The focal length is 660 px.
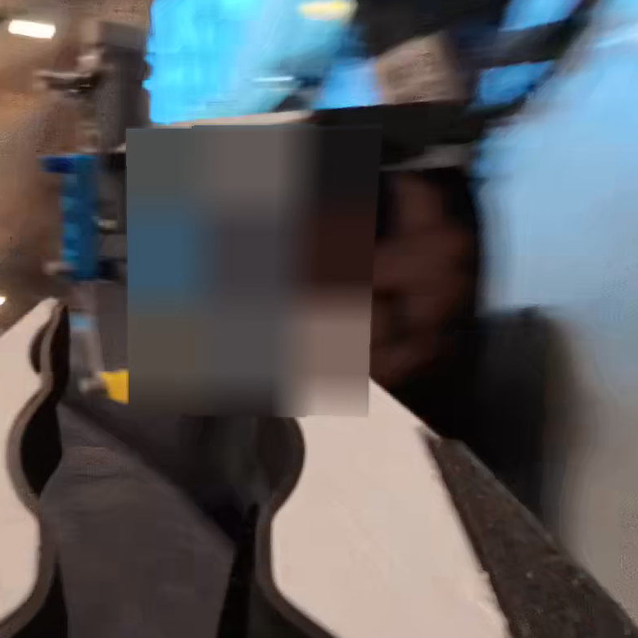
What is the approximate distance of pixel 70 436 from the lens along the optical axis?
395mm

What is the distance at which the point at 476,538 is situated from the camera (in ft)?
0.271

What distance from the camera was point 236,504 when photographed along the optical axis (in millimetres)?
411

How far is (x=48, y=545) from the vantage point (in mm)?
70

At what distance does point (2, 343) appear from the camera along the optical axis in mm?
105

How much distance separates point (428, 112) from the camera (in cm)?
25.9

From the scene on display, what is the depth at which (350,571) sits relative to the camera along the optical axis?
0.075 meters

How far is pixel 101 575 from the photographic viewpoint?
0.320m
